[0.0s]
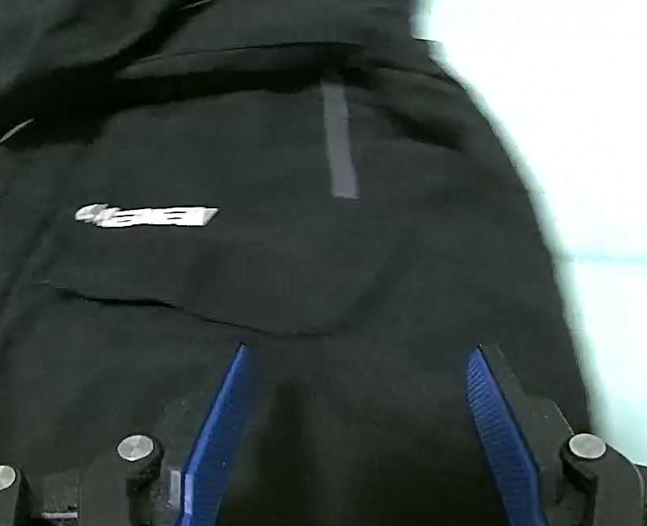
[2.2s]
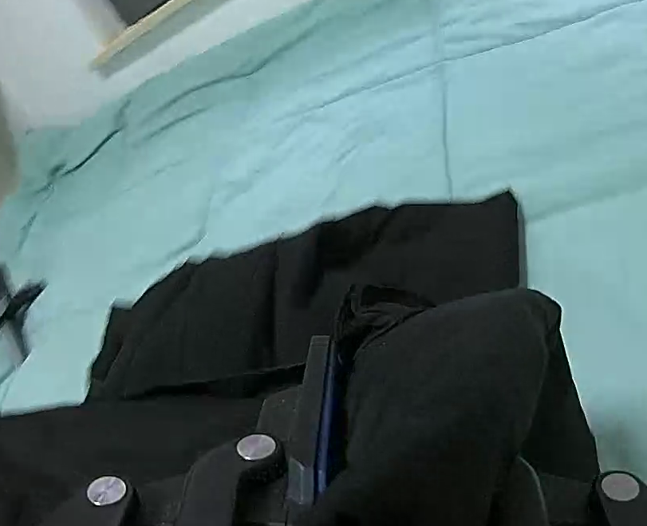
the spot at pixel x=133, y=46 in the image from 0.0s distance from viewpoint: 275 mm
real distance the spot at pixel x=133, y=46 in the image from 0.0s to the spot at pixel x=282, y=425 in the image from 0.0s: 245 mm
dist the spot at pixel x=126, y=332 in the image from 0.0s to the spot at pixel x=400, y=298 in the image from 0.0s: 134 mm
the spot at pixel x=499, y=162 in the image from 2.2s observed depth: 520 mm
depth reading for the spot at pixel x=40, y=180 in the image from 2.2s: 1148 mm
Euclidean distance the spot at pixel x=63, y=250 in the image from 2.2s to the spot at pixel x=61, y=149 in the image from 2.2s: 393 mm
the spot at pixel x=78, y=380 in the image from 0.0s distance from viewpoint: 213 mm
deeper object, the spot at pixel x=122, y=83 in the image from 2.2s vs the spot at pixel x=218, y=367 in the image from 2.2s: The spot at pixel x=122, y=83 in the image from 2.2s
